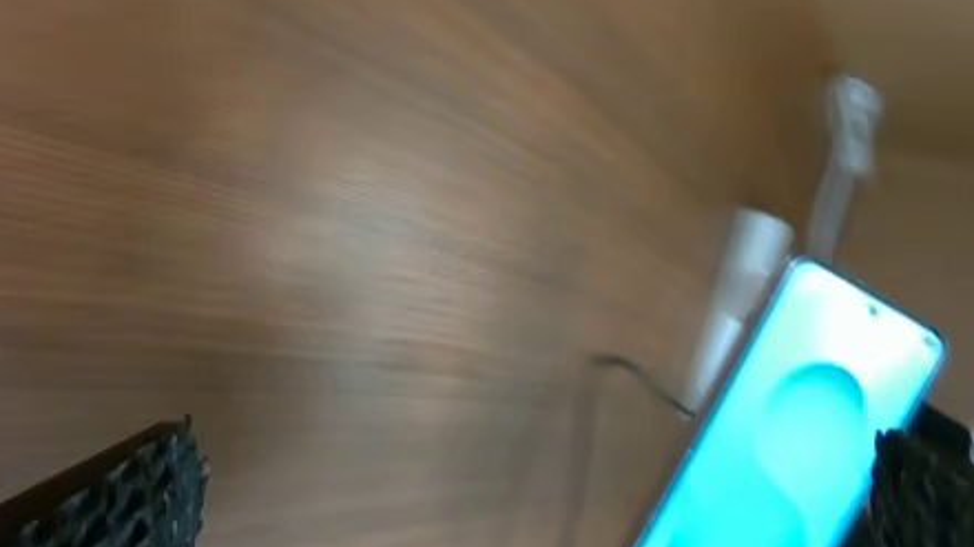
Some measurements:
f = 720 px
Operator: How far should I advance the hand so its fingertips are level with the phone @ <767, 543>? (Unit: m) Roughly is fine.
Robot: 0.09
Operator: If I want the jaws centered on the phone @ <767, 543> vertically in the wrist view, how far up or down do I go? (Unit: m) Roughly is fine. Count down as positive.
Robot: +0.13
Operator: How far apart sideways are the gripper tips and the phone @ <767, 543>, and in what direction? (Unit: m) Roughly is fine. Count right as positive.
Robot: +0.07
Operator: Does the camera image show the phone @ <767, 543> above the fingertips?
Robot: no
